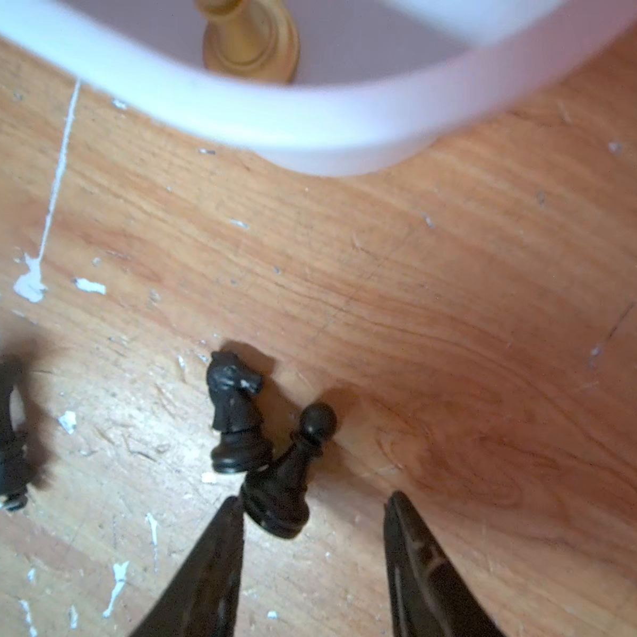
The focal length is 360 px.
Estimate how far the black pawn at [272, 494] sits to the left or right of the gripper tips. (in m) Left 0.013 metres
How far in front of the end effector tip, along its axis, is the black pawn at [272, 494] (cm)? 0.5 centimetres
